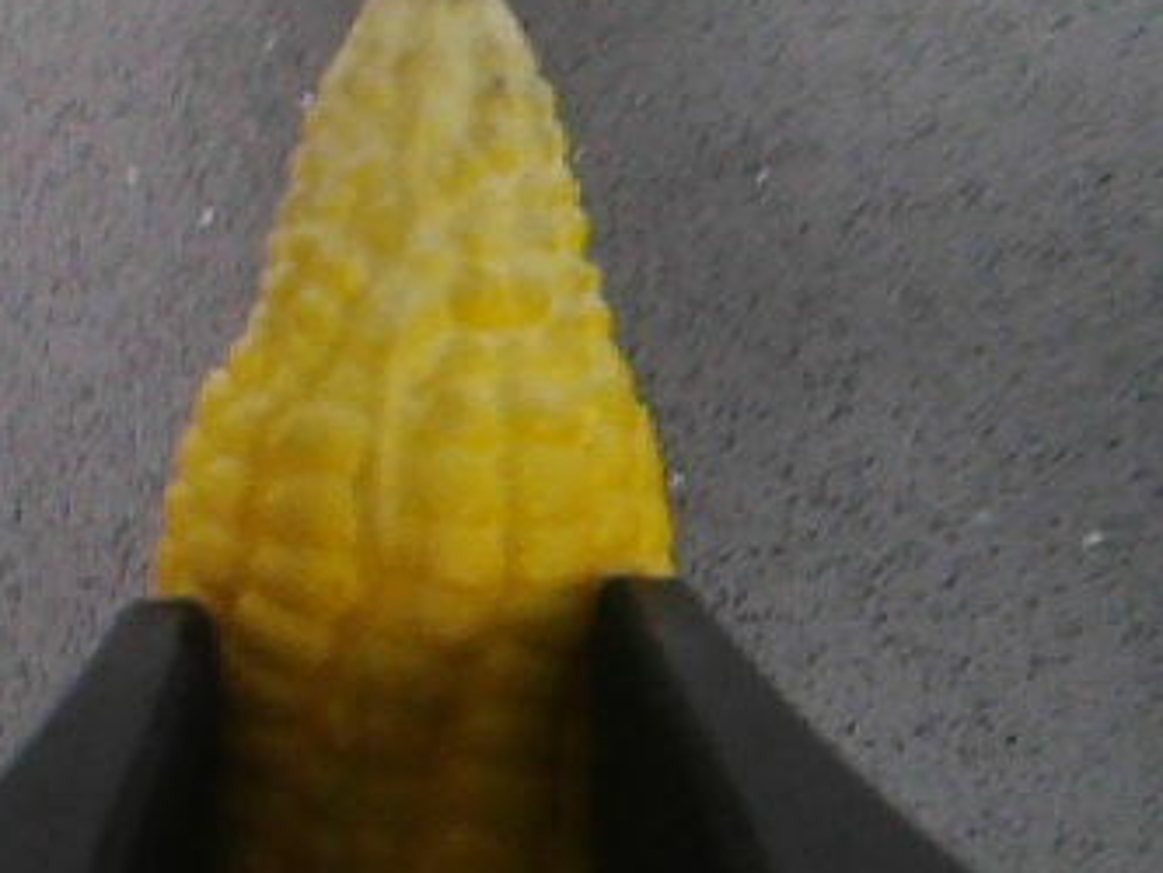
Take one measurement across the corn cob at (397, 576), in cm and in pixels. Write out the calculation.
Physical size ≈ 3.0 cm
Edge pixels: (158, 576), (598, 576)
Size in pixels = 598 − 158 = 440 px
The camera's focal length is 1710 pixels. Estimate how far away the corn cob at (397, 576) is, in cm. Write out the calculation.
Depth = focal length × physical size ÷ size in pixels = 1710 × 3.0 ÷ 440 = 11.7 cm
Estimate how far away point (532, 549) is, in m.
0.11
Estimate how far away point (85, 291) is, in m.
0.45
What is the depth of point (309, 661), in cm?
10.9
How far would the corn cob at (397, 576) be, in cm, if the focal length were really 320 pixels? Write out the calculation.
Depth = focal length × physical size ÷ size in pixels = 320 × 3.0 ÷ 440 = 2.2 cm
